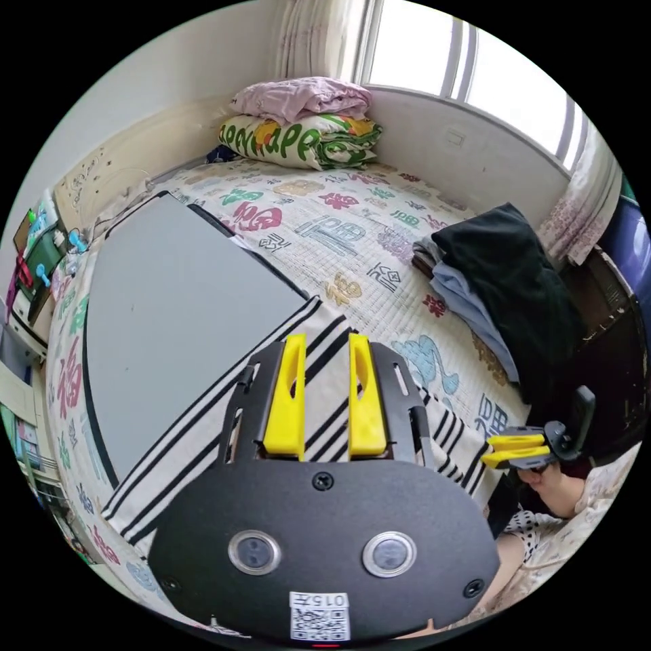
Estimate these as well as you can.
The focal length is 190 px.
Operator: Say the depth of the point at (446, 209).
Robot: Close to 82.0 cm.
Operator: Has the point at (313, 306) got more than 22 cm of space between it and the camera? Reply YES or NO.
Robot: YES
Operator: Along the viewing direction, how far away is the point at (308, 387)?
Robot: 27.4 cm, roughly.
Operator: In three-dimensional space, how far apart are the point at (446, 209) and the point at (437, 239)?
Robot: Somewhere around 78.9 cm.
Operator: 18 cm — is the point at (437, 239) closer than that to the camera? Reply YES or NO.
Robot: NO
